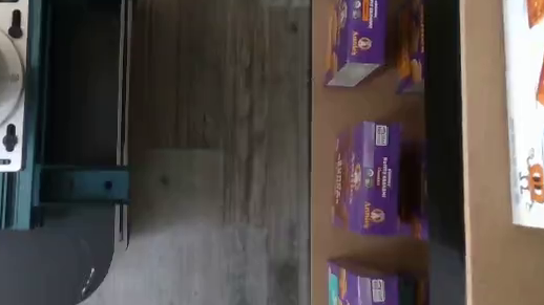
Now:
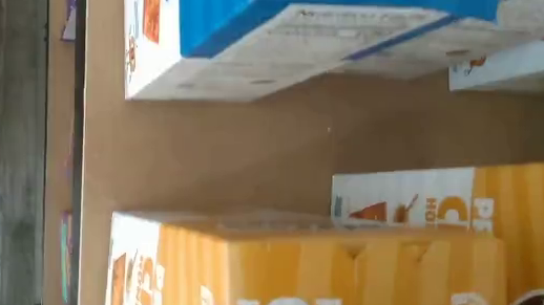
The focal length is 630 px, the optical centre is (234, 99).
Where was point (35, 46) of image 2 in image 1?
[295, 91]
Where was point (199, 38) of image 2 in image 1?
out of view
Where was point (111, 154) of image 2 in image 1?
[500, 284]
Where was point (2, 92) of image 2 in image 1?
[266, 137]
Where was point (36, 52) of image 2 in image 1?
[296, 98]
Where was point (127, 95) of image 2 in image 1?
[519, 222]
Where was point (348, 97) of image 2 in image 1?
out of view
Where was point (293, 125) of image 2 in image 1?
out of view
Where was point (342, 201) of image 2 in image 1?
out of view
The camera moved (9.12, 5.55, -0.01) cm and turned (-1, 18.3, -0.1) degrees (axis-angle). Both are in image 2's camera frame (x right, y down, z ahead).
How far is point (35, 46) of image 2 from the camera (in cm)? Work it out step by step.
In image 1: (295, 91)
Lens distortion: small
Without the rotation = (295, 91) rotated by (1, -18.3, 0.1) degrees = (91, 80)
Disparity in x = 91 - 35 = 56 px
Pixels from centre = 91 - 234 = -143 px
Depth = (focal length × move right - pixels from centre × move ahead) / disparity = (630 × 9.12 - (-143) × (-0.01)) / 56 = (5745.6 - 1.43) / 56 = 5744.17 / 56 = 102.6 cm
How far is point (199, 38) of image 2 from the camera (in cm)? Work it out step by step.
In image 1: out of view, so can't triangulate
Depth ≈ 20.1 cm
